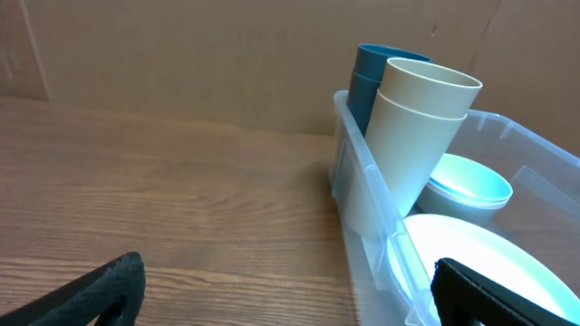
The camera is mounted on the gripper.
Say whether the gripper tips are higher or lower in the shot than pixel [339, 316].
In the shot, the gripper tips appear higher than pixel [339, 316].

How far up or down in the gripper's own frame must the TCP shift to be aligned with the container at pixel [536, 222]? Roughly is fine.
The gripper's vertical error to the container at pixel [536, 222], expressed in its own frame, is 16 cm down.

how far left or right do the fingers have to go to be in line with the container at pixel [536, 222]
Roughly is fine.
Maybe 31 cm to the right.

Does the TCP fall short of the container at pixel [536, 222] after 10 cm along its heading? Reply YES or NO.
YES

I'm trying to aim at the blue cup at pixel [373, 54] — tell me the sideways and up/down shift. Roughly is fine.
The move is 10 cm to the right and 4 cm up.

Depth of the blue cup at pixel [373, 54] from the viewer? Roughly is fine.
I'd estimate 34 cm.

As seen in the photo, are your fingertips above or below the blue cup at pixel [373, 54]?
In the photo, the fingertips are below the blue cup at pixel [373, 54].

